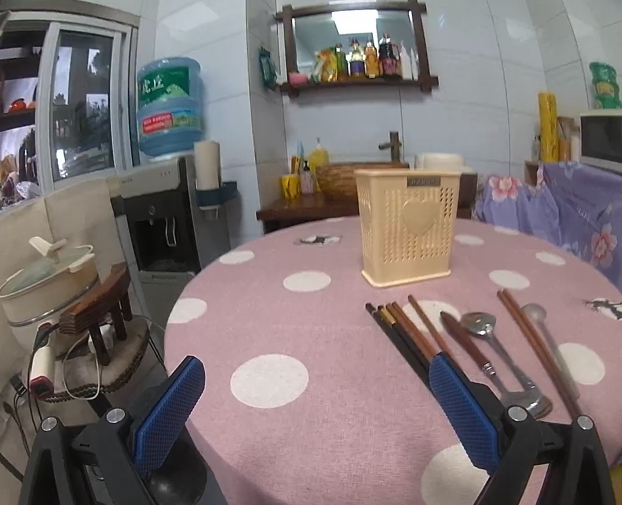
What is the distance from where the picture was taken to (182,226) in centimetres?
89.9

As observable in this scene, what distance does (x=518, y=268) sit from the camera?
38.7 cm

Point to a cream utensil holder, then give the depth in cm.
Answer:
(408, 228), 35.4 cm

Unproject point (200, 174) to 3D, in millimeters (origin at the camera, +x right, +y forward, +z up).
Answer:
(-374, 877, 270)

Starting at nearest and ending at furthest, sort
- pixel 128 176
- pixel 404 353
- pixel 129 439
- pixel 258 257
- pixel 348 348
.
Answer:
1. pixel 129 439
2. pixel 404 353
3. pixel 348 348
4. pixel 258 257
5. pixel 128 176

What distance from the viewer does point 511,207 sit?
78.4 cm

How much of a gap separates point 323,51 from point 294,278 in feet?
4.10

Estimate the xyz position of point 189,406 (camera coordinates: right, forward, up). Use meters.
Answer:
(-0.046, 0.086, -0.057)

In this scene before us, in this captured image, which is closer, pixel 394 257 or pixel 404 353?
pixel 404 353

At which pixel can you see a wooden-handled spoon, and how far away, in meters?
(469, 342), 0.230 meters

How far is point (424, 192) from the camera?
0.34 meters

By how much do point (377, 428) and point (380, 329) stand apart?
12.8 centimetres

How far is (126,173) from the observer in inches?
33.87

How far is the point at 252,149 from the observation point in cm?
103.5

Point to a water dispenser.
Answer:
(166, 208)

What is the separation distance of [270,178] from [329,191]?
0.959 ft

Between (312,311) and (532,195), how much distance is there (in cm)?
97.9

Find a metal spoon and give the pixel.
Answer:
[496, 349]

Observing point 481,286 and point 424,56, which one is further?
point 424,56

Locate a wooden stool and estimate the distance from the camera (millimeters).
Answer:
[98, 308], 374 millimeters

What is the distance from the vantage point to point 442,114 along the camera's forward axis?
116.8cm

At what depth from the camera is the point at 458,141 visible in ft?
3.92

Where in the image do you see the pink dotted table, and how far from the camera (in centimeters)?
(271, 317), 32.8 centimeters
